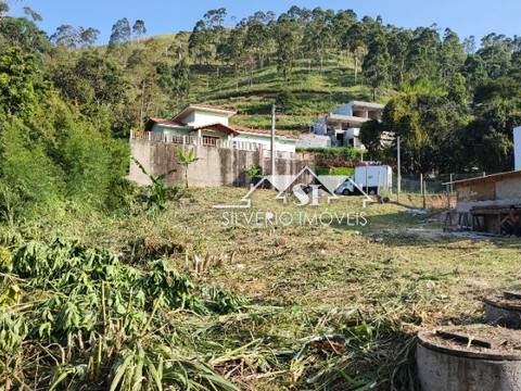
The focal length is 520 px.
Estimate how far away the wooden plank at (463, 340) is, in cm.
273.7
